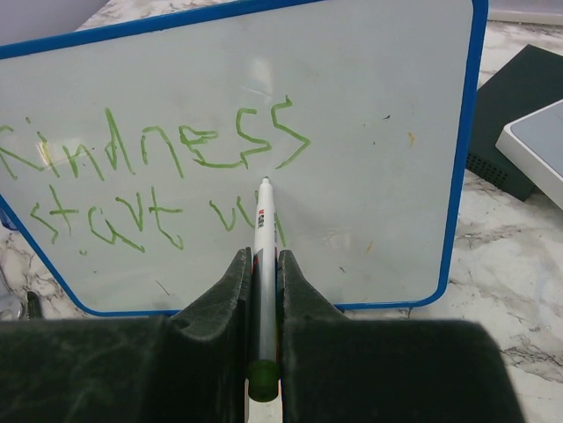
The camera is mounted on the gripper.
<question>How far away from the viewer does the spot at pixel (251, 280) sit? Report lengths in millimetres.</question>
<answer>112 mm</answer>
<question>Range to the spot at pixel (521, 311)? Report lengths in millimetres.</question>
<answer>258 mm</answer>
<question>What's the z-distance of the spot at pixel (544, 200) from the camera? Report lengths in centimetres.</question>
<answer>29.9 cm</answer>
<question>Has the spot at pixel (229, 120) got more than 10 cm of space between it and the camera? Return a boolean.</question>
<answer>True</answer>
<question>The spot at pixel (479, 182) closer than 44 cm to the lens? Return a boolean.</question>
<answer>True</answer>
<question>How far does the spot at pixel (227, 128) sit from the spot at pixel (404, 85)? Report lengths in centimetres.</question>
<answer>9.0 cm</answer>
